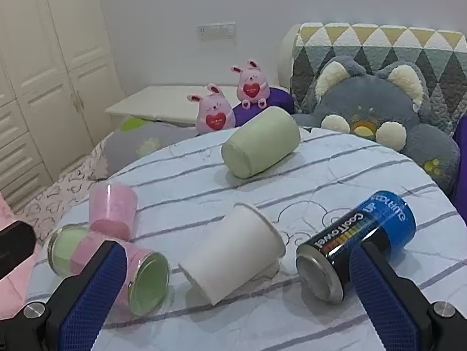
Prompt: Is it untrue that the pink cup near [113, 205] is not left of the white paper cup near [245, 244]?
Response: yes

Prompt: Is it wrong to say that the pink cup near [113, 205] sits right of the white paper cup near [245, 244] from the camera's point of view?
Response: yes

